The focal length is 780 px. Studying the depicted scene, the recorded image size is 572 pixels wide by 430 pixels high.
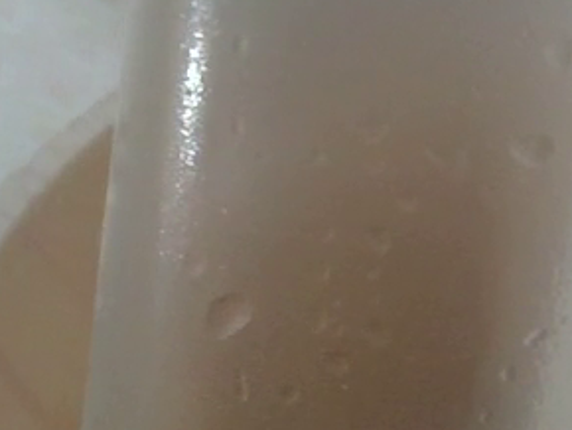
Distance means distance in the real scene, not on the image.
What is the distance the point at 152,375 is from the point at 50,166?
0.709 feet

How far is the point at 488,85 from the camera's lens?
5.9 centimetres

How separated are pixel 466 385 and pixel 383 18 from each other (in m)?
0.029

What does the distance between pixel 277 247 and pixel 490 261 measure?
0.016m

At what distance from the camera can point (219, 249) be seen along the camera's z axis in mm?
61

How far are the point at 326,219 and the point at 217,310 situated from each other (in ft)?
0.036

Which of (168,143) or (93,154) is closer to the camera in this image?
(168,143)

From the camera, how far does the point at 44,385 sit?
26.3 cm

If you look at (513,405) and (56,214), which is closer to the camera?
(513,405)

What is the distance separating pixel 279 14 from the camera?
62mm

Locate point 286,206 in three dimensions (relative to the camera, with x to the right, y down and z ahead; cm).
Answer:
(0.0, -0.1, 6.0)

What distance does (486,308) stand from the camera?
0.058 metres

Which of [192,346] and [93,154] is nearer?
[192,346]

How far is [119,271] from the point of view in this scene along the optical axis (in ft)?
0.216

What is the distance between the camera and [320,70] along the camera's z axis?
61mm

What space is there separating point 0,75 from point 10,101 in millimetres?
21

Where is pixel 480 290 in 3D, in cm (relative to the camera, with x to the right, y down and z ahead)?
(1.5, 0.6, 5.8)

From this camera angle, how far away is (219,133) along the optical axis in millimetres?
62

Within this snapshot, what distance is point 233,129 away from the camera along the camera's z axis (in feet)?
0.202

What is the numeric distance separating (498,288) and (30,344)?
0.747ft

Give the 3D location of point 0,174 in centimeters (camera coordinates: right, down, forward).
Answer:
(-19.8, -2.8, 55.0)
